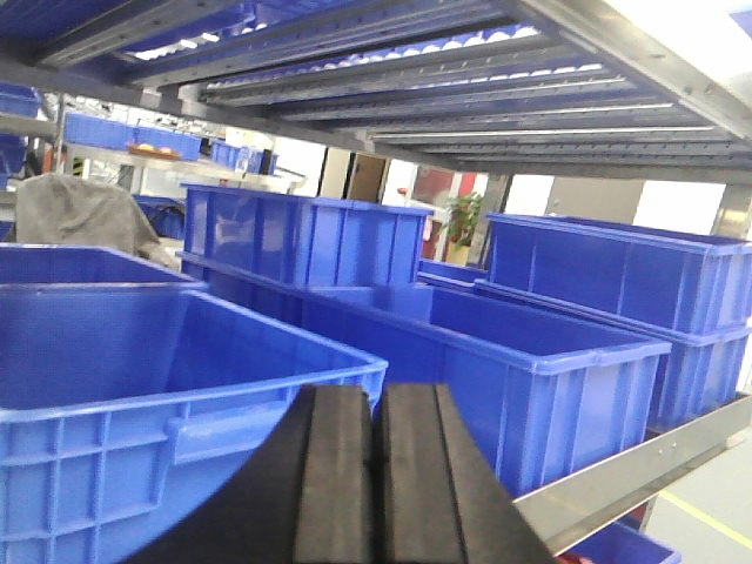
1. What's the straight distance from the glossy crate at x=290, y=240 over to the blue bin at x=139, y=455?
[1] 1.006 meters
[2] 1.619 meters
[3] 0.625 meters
3
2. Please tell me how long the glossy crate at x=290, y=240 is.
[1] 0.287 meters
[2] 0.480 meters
2
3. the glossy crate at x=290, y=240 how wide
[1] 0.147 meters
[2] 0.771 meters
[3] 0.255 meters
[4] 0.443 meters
1
